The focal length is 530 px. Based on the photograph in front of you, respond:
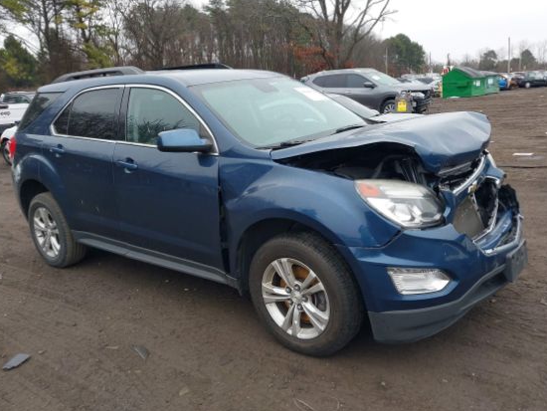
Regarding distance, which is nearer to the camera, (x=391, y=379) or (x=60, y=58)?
(x=391, y=379)

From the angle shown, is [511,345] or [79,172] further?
[79,172]

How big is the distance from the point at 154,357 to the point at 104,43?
39.3m

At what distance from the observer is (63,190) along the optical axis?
490cm

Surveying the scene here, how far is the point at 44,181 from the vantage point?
510cm

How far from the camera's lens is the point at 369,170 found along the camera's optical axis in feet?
11.3

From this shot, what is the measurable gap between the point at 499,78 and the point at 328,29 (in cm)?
1412

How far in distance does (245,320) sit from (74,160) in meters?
2.13

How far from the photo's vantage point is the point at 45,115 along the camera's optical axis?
17.0 ft

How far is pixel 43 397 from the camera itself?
125 inches

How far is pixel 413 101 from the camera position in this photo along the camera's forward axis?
54.5ft

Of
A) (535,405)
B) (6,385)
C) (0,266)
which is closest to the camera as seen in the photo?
(535,405)

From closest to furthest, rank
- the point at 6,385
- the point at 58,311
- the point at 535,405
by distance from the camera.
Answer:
the point at 535,405
the point at 6,385
the point at 58,311

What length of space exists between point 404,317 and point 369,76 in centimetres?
1512

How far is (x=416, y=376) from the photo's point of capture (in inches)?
123

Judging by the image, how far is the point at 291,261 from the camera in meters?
3.31

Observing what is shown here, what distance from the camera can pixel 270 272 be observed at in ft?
11.3

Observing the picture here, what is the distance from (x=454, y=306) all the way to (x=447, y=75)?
34770 mm

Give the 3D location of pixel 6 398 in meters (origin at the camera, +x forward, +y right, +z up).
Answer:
(3.18, -1.58, -1.14)

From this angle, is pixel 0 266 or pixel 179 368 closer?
pixel 179 368

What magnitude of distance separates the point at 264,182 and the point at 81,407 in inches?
66.1

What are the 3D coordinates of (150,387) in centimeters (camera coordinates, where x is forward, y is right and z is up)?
(320, -73, -108)

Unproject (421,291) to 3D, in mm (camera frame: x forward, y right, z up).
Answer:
(2947, 813, -470)
